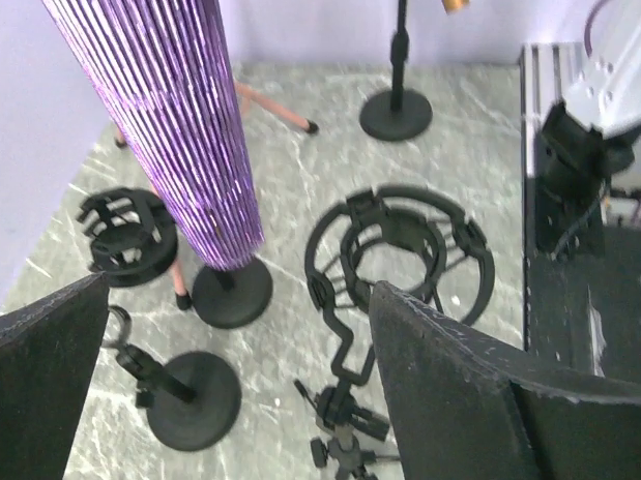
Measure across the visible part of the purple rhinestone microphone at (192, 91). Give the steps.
Real span ≈ 3.7 cm
Edge pixels: (124, 133), (230, 69)
Apparent span = √((230 - 124)² + (133 - 69)²) = 124 px
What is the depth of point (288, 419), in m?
0.51
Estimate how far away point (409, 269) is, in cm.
56.9
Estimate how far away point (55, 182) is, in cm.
75.5
